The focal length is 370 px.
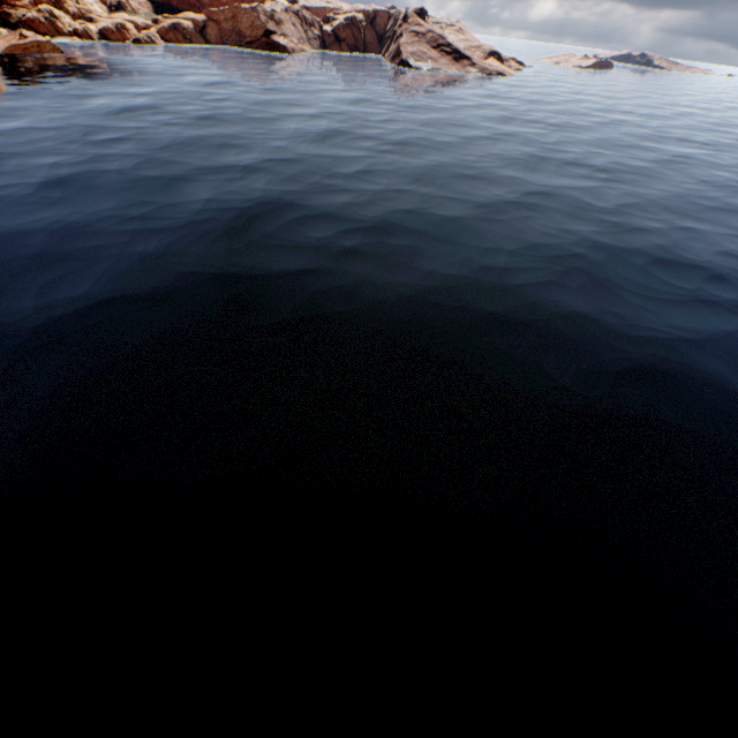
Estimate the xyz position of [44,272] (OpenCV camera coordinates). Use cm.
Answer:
(-1381, -410, 1570)

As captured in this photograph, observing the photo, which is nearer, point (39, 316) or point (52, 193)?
point (39, 316)

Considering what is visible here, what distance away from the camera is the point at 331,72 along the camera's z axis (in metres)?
70.4

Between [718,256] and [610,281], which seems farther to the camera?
[718,256]

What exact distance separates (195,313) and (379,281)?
8.09 m

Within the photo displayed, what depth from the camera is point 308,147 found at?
3253cm

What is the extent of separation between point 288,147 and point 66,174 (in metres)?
16.5

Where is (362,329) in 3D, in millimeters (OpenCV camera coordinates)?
(-252, -1583, 14688)

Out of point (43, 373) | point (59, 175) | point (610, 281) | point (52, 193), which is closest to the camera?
point (43, 373)

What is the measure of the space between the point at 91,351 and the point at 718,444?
68.8 feet

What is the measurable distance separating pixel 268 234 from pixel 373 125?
96.1 ft

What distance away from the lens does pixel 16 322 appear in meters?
13.3

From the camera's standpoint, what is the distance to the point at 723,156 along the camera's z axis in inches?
1748

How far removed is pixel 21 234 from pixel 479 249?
23.1 metres

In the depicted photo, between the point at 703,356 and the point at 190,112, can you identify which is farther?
the point at 190,112

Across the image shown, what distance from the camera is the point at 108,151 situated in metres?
27.3

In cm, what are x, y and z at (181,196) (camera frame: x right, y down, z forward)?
(-1147, -1056, 2259)

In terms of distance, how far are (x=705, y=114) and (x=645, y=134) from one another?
37123 millimetres

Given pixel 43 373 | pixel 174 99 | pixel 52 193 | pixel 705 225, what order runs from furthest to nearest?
pixel 174 99 > pixel 705 225 > pixel 52 193 > pixel 43 373

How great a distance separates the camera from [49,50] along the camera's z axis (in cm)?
5750

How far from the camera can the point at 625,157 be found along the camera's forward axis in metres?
39.8

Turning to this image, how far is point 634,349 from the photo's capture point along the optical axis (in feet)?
49.6

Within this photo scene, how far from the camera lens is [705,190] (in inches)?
1298
